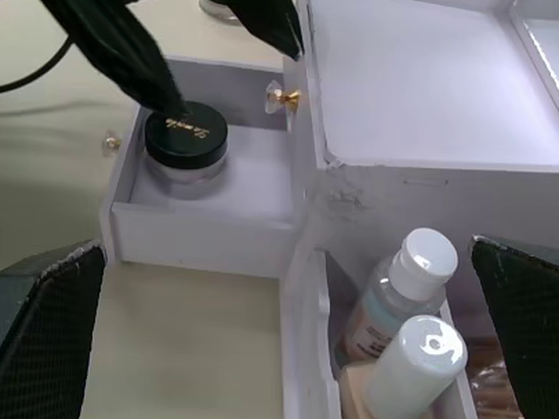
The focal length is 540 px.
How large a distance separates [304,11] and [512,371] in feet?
0.85

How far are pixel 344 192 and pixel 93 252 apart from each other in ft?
0.54

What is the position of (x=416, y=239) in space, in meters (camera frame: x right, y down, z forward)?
(0.054, 0.012, 0.221)

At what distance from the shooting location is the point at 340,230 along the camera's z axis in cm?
26.3

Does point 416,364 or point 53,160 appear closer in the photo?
point 416,364

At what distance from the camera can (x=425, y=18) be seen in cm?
31.7

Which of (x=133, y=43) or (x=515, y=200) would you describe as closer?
(x=133, y=43)

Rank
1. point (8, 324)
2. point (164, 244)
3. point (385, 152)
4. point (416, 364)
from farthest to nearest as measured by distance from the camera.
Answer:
point (164, 244)
point (385, 152)
point (416, 364)
point (8, 324)

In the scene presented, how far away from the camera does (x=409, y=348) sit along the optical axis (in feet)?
0.62

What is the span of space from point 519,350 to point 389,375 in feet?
0.37

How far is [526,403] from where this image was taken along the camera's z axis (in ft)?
0.29

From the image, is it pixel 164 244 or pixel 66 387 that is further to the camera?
pixel 164 244

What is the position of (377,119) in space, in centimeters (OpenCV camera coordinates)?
(4.5, -4.1, 25.3)

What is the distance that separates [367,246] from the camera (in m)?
0.27

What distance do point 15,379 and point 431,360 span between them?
0.15m

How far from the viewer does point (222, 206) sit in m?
0.35

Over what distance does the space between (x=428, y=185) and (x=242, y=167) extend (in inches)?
6.28

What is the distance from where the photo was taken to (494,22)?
325mm

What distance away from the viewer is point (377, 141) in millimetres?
242

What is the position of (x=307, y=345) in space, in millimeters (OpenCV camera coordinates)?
(13, 65, 262)

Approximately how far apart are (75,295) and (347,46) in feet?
0.78

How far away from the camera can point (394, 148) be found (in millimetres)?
241

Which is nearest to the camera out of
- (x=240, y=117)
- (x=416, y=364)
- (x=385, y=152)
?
(x=416, y=364)
